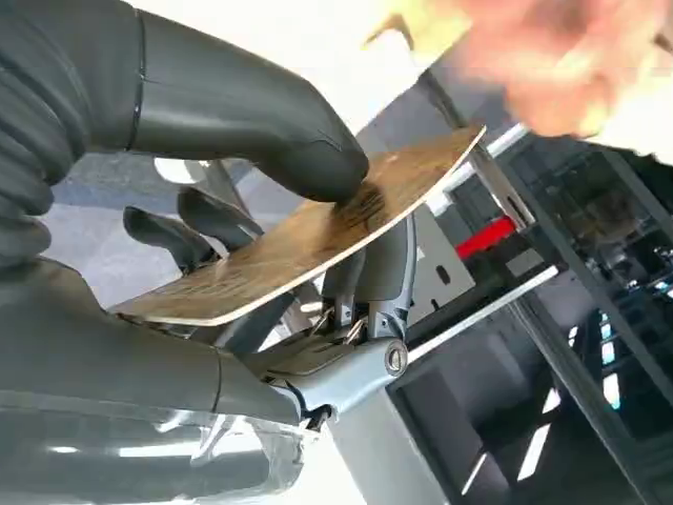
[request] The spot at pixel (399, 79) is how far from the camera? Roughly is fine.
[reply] ~55cm
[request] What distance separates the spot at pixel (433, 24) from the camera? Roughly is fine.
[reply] ~52cm
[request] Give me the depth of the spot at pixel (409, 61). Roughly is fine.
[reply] ~53cm
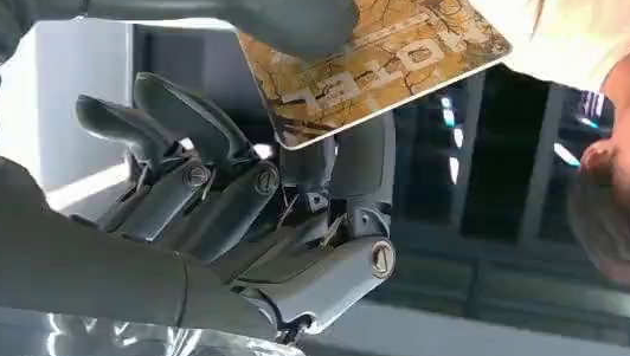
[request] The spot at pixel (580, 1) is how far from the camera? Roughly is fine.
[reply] ~60cm
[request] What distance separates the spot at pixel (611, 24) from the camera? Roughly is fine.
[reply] ~59cm
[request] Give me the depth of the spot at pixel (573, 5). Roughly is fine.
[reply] ~60cm
